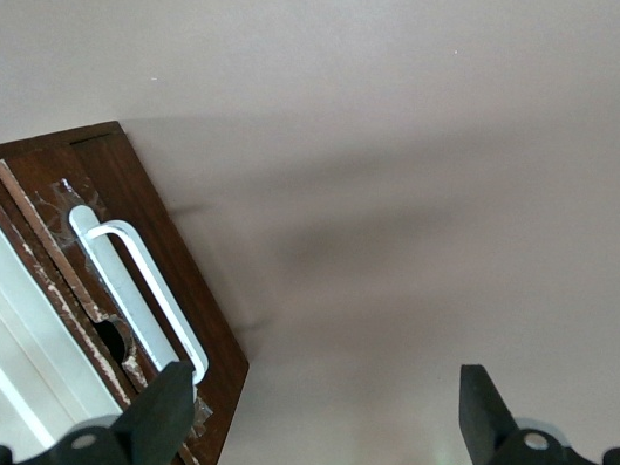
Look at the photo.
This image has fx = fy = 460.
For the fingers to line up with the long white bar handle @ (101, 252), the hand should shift 20.3 cm to the left.
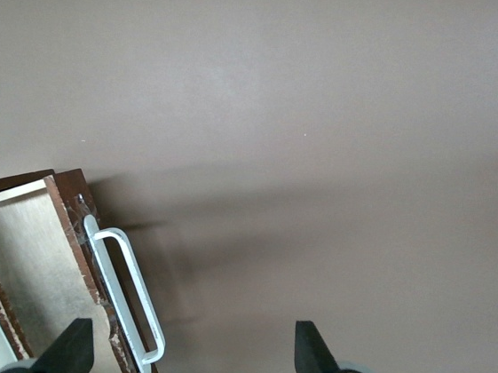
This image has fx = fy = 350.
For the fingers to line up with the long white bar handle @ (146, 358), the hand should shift 7.2 cm to the left.
